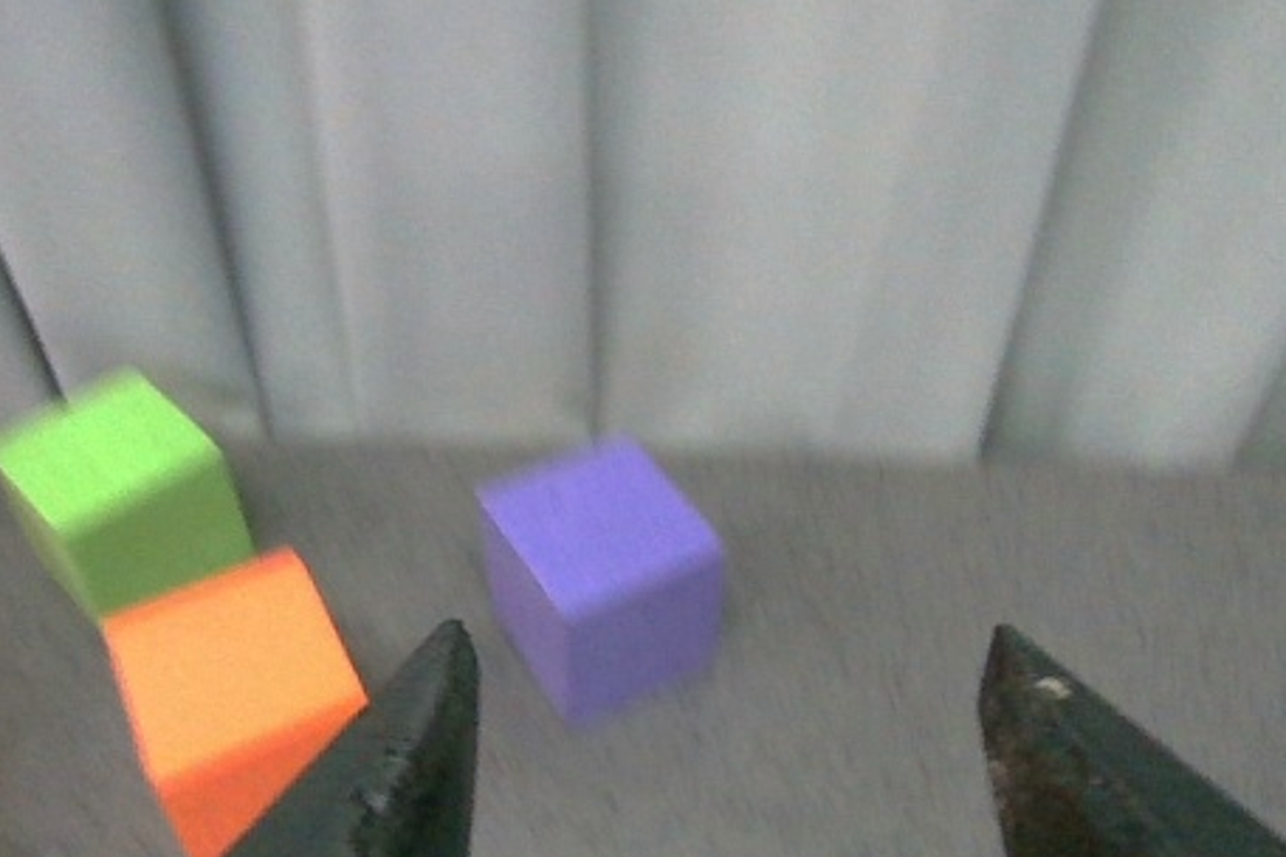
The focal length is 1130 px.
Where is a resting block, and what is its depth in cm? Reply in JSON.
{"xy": [235, 677], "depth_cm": 31.5}
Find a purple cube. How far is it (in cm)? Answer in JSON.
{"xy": [599, 556], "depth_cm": 35.4}
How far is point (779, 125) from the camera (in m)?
0.392
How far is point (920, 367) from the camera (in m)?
0.457
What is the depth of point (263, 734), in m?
0.302
